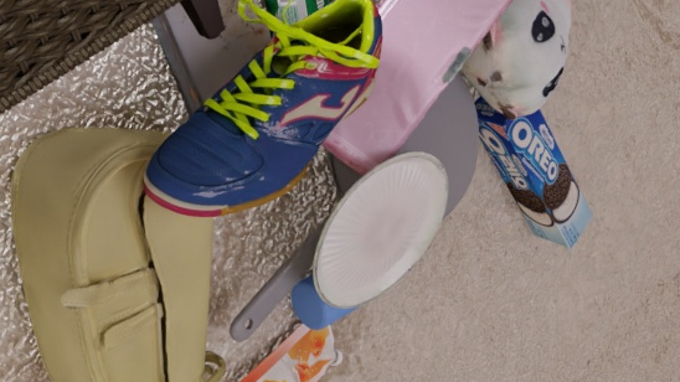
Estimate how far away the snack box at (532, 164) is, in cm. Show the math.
Endpoints: (483, 100), (555, 243)
Real size ≈ 17.6 cm
Size in pixels = √((555 − 483)² + (243 − 100)²) = 160 px
Focal length ≈ 1140 px
Distance = focal length × real size / size in pixels = 1140 × 17.6 / 160 = 125.4 cm
